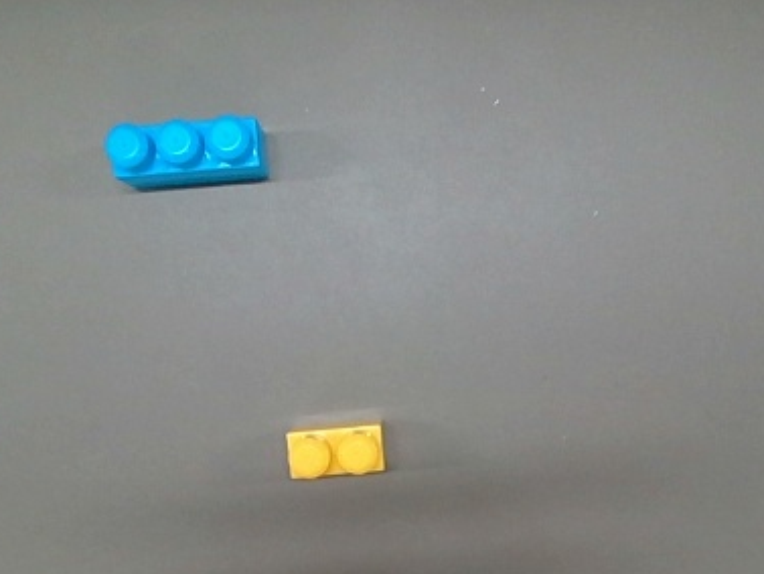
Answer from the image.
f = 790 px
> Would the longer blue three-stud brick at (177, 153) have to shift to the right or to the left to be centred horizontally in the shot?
right
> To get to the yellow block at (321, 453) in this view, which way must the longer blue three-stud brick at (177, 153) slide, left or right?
right
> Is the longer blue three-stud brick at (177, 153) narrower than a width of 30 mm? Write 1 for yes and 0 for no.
0
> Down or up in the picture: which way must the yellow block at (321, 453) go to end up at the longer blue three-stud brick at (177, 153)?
up
